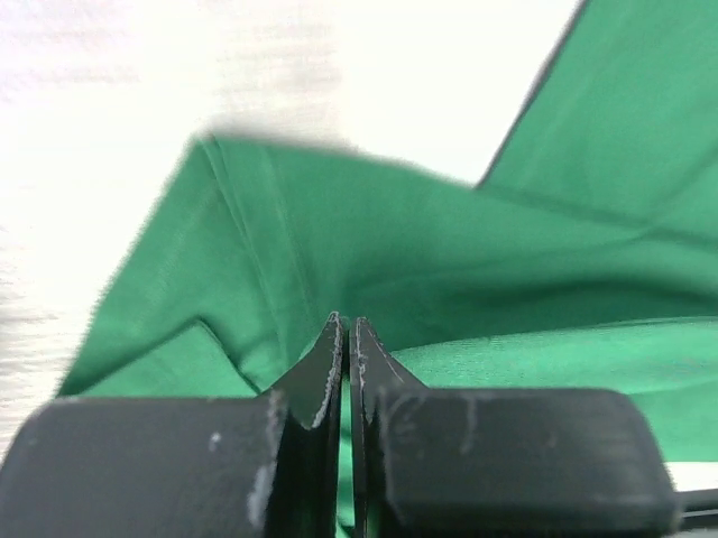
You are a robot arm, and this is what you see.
The nearer to the camera, of point <688, 478> and point <350, 191>, is point <350, 191>.
Point <342, 102> and point <91, 30> sit about 11.2 centimeters from each other.
The scene depth at point <342, 102> is 20.5 centimeters.
Between point <91, 30> and point <39, 328>, the lens is nearest to point <91, 30>.
